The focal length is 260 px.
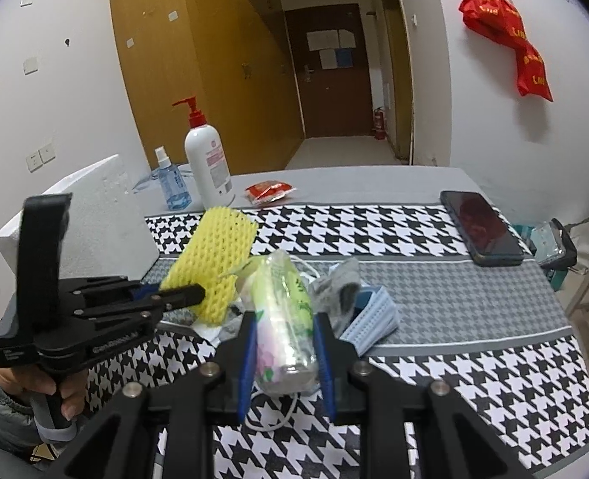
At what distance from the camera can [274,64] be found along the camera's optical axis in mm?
2397

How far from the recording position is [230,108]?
1.551 metres

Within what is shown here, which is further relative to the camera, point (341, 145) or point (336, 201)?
point (341, 145)

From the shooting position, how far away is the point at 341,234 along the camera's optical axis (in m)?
0.325

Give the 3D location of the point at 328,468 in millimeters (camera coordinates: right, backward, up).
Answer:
(24, -117, -144)

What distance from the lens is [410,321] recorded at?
0.667ft

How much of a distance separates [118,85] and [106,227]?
5.369 ft

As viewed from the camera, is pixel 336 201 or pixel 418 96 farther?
pixel 418 96

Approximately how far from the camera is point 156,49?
1.083m

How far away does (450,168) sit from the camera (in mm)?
457

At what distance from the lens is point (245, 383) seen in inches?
3.00

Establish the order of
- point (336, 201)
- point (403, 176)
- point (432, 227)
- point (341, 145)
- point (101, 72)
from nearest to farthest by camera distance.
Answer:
point (432, 227) → point (336, 201) → point (403, 176) → point (101, 72) → point (341, 145)

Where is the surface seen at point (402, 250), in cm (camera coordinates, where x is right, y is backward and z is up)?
(12.3, -28.1, -1.1)

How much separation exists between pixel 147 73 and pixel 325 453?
72.07 inches

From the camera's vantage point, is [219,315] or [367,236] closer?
[219,315]

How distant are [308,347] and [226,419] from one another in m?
0.051

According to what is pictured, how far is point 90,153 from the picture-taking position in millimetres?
1084

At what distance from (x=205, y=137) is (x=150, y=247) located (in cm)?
18.7

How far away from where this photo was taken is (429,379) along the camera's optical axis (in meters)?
0.156

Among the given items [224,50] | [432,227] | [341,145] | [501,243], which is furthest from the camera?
[341,145]

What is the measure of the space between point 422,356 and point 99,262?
1.115 ft

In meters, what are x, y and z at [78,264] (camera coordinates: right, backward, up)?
(-0.232, -0.209, -0.024)

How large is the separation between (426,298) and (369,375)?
0.179 meters
